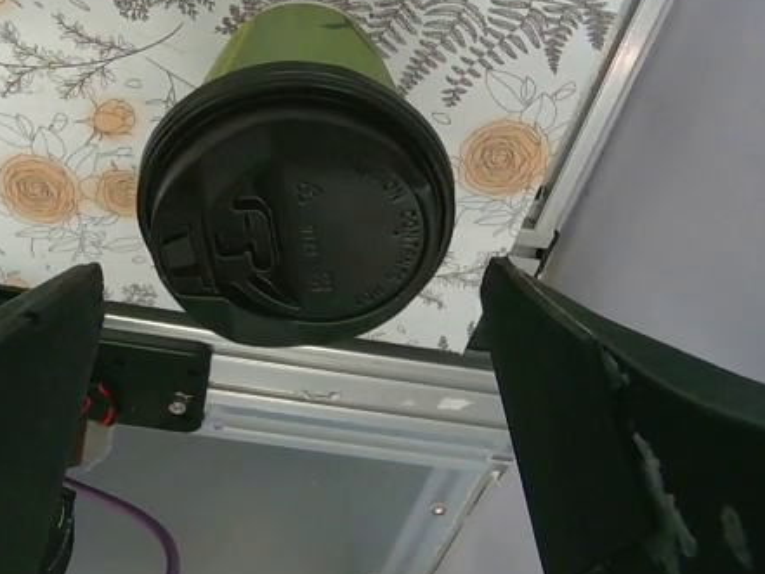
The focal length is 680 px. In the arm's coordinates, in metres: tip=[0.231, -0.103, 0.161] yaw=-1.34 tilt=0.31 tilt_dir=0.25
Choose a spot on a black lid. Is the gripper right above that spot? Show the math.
Black lid: pixel (295, 207)
Where the gripper would land: (295, 194)
Gap right in the image: about 0.000 m
Gap up in the image: about -0.004 m
Image right, in the arm's axes = (cos(yaw), sin(yaw)) = (cos(-1.34), sin(-1.34)) = (0.229, -0.973)
Image up, in the arm's axes = (-sin(yaw), cos(yaw)) = (0.973, 0.229)
Move = gap right * image right + gap up * image up = 0.000 * (0.229, -0.973) + (-0.004) * (0.973, 0.229) = (-0.004, -0.001) m
Goal = tip + move = (0.231, -0.103) + (-0.004, -0.001) = (0.227, -0.104) m
Length of the move = sqrt((-0.004)^2 + (-0.001)^2) = 0.004 m
Lined up (within 0.02 m)? 0.004 < 0.02, so yes
